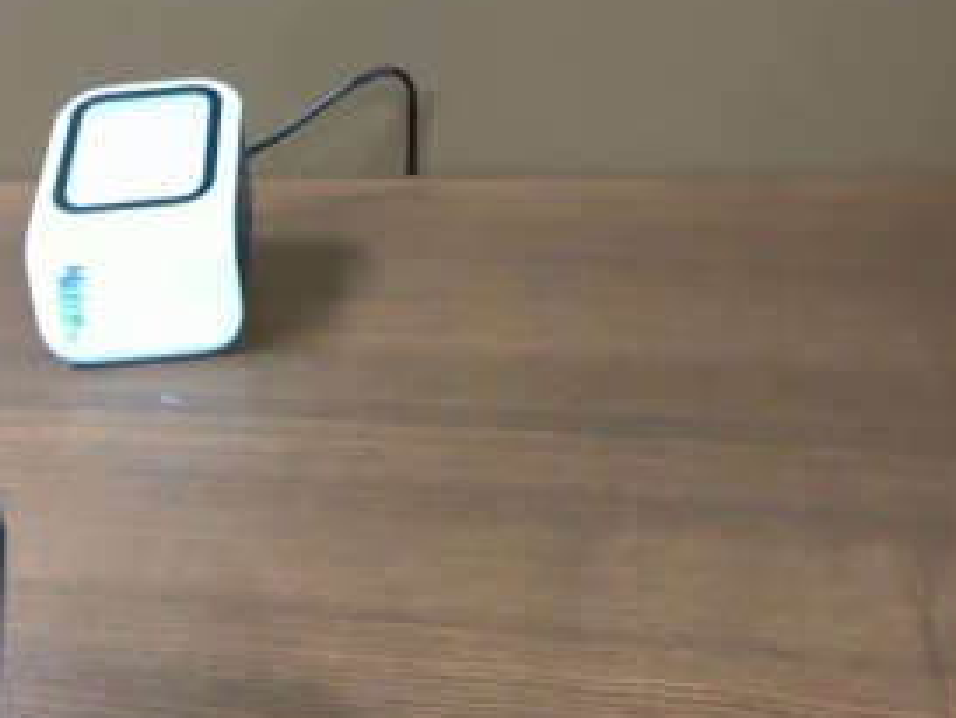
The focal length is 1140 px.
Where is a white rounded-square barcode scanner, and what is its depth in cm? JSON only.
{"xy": [141, 218], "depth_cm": 48.2}
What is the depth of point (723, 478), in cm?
39.3
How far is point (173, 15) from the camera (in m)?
0.635
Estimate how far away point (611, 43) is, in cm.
59.9
